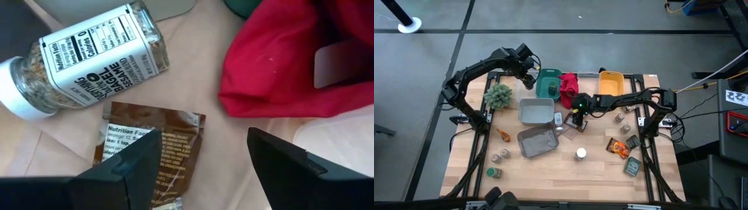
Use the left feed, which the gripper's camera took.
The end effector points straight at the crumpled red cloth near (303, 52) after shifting 3.0 inches right and 1.7 inches up.
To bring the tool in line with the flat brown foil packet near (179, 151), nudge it left.
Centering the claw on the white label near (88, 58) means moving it 2.9 inches left and 1.6 inches up.
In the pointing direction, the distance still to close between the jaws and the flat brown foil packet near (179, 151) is 0.8 inches.
